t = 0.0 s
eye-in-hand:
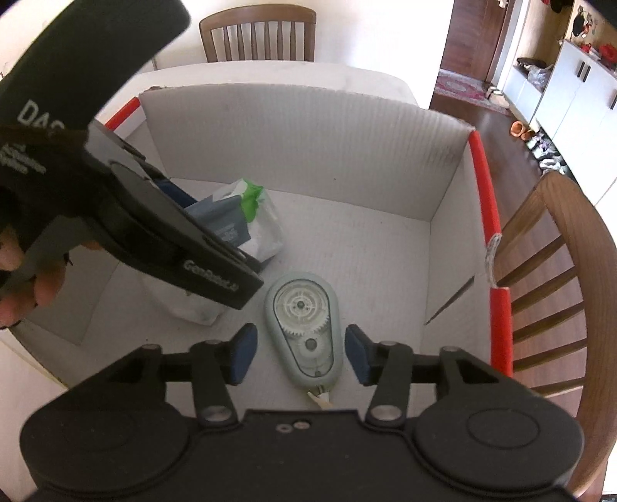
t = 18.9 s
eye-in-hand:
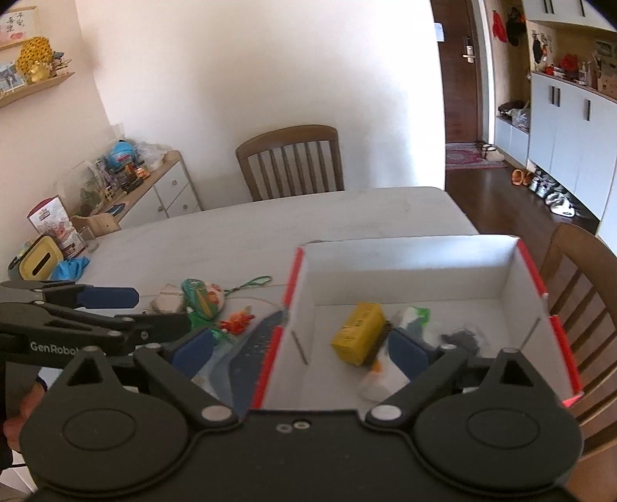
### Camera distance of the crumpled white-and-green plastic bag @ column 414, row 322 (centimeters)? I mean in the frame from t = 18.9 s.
29.6

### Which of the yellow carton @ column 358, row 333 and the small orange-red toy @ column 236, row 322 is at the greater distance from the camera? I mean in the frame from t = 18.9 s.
small orange-red toy

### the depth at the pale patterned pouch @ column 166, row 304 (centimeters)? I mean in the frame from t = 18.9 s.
43.1

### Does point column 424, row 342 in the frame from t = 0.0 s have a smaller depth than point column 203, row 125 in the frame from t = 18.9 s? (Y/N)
Y.

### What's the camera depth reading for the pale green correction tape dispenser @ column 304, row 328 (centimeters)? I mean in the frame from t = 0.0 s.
18.4

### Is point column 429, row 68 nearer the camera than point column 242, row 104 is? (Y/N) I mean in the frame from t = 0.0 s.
N.

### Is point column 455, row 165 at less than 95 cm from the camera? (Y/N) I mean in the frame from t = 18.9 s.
N.

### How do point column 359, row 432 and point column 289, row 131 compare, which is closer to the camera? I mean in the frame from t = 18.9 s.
point column 359, row 432

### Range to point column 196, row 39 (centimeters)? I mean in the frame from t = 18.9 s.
89.1

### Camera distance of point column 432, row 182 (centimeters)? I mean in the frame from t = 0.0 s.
20.4

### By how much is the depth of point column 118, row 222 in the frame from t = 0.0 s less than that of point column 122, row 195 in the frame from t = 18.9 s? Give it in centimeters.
94.0

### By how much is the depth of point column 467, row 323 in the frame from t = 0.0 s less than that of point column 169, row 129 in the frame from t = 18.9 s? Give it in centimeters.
105.5

